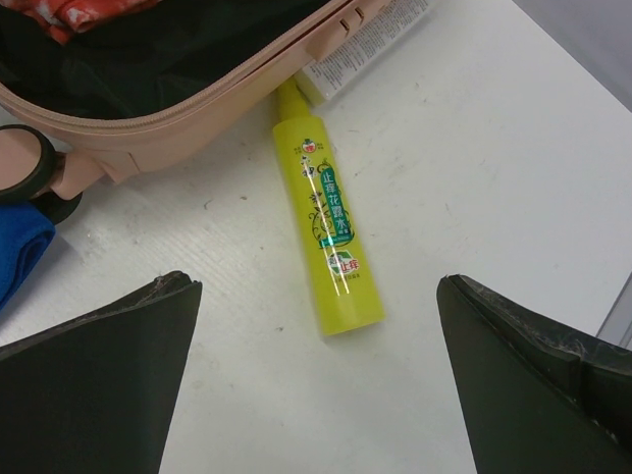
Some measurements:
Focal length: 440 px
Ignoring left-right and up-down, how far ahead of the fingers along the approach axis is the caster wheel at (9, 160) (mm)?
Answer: 123 mm
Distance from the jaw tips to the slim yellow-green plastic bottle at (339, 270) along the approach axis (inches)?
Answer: 3.9 in
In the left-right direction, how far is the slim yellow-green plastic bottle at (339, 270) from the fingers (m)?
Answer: Right: 0.013 m
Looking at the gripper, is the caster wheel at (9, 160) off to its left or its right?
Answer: Left
